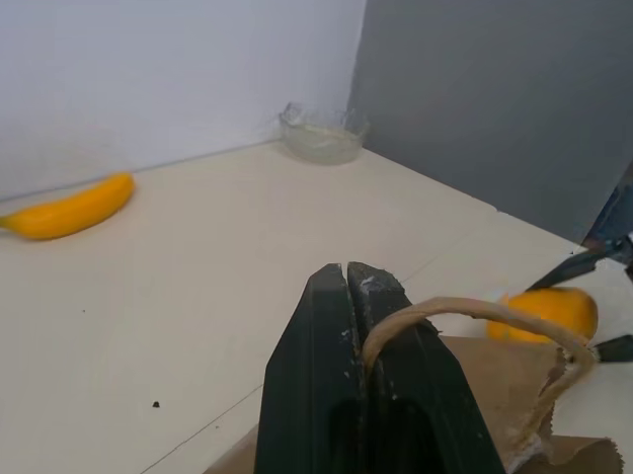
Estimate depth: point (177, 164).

Approximately 23.8 inches

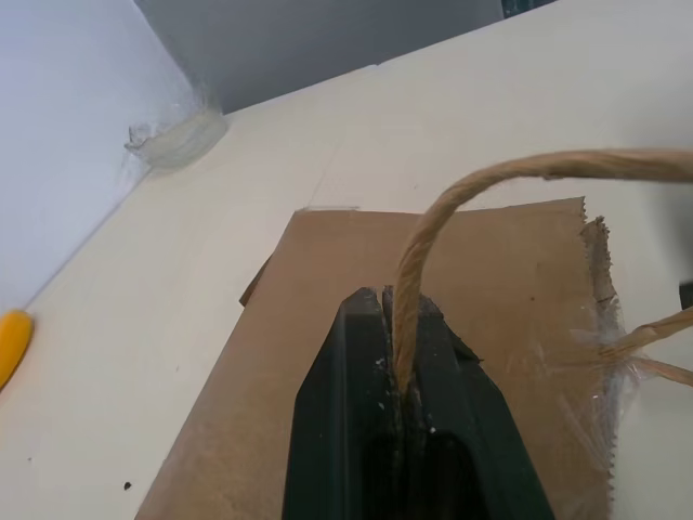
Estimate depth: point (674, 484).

Approximately 5.0 inches

